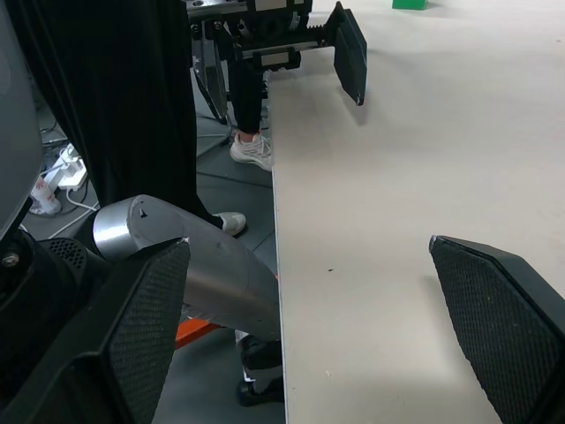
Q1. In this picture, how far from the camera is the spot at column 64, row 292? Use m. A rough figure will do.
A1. 0.22 m

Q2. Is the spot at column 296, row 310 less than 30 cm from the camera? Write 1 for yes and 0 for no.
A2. 1

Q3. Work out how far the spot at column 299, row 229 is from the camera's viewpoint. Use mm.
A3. 140 mm

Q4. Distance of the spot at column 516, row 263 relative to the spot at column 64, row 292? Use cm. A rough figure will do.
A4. 25 cm

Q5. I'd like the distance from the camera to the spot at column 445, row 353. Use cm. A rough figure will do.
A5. 10 cm

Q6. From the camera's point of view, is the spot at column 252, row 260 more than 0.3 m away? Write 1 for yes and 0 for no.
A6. 1

